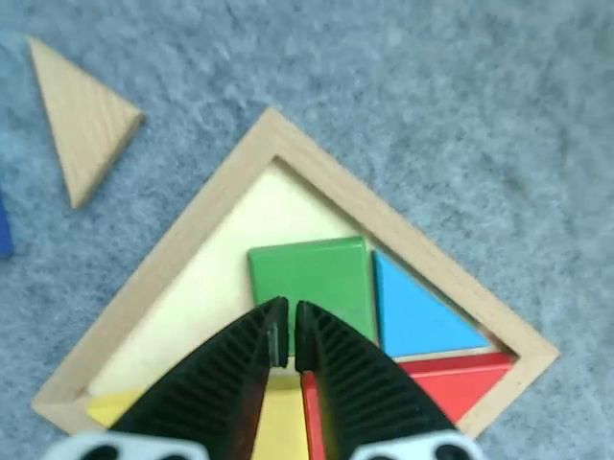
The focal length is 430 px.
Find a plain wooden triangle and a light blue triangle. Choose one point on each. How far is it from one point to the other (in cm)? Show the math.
Plain wooden triangle: pixel (92, 122), depth ≈ 11.9 cm
Light blue triangle: pixel (418, 325), depth ≈ 13.5 cm
Gap in the image plane ≈ 11.0 cm
Depth gap = 13.5 - 11.9 = 1.6 cm
Distance = sqrt(gap in the image plane^2 + depth gap^2) = sqrt(11.0^2 + 1.6^2) = 11.1 cm
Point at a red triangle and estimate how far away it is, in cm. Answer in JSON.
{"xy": [455, 382], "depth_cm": 14.0}
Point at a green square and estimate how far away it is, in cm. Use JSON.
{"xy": [324, 273], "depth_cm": 13.1}
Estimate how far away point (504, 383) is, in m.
0.14
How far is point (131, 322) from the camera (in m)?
0.13
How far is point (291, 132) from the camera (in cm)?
12.2
